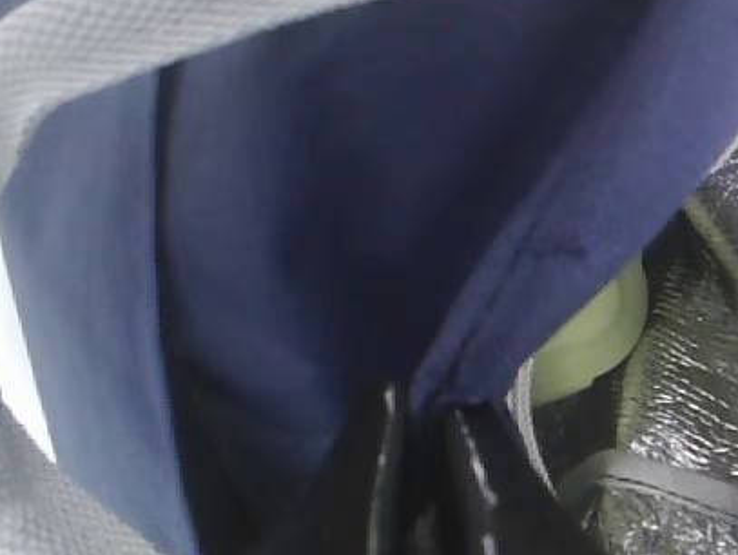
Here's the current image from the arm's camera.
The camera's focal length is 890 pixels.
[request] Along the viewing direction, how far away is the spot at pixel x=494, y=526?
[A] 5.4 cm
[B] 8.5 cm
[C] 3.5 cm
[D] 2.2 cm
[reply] B
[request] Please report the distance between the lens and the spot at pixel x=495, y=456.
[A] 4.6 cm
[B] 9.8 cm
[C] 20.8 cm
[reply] B
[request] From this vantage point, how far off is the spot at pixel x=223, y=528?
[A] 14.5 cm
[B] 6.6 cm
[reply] A
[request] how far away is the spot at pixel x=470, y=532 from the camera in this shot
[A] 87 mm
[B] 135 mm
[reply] A
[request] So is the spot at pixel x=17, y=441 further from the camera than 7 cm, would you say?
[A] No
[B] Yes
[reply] B
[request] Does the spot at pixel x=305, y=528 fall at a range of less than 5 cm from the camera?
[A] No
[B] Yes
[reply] A
